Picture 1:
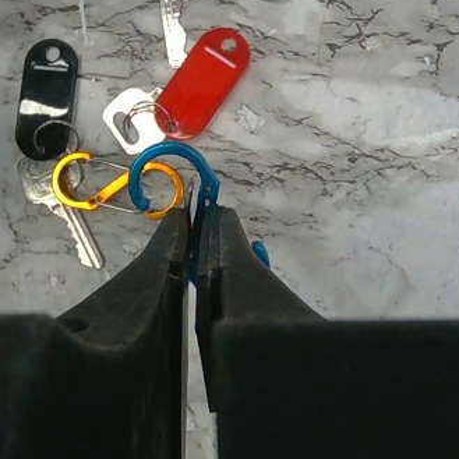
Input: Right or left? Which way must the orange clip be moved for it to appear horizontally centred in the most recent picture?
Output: right
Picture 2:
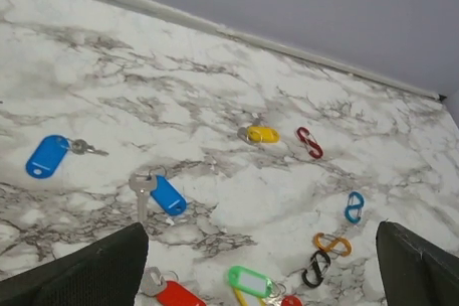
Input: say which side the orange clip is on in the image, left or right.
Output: right
